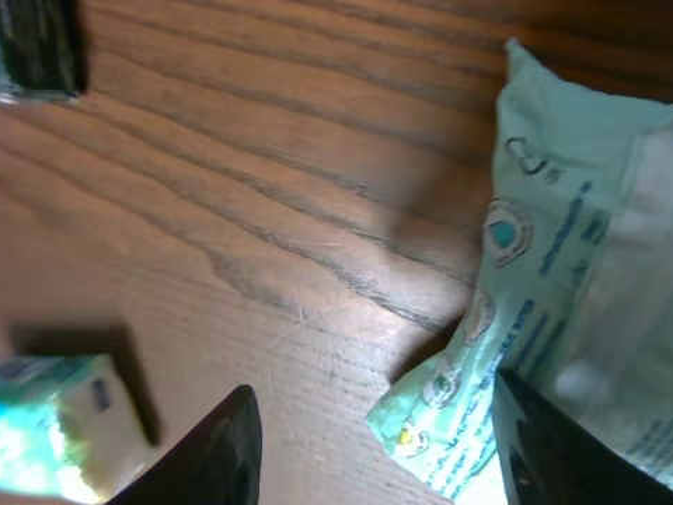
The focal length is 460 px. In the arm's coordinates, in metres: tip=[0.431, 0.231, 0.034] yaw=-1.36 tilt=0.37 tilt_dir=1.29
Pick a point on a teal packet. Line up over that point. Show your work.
Teal packet: pixel (642, 307)
Spot straight below the gripper: (410, 334)
Error right in the image ≈ 0.050 m
Error up in the image ≈ 0.027 m
Image right, in the arm's axes = (cos(yaw), sin(yaw)) = (cos(-1.36), sin(-1.36)) = (0.209, -0.978)
Image up, in the arm's axes = (-sin(yaw), cos(yaw)) = (0.978, 0.209)
Move = error right × image right + error up × image up = 0.050 × (0.209, -0.978) + 0.027 × (0.978, 0.209) = (0.037, -0.043) m
New position = tip + move = (0.431, 0.231) + (0.037, -0.043) = (0.468, 0.188) m
Distance to move = √(0.037² + (-0.043)²) = 0.057 m
Lined up before the move (within 0.02 m)? 0.057 ≥ 0.02, so no
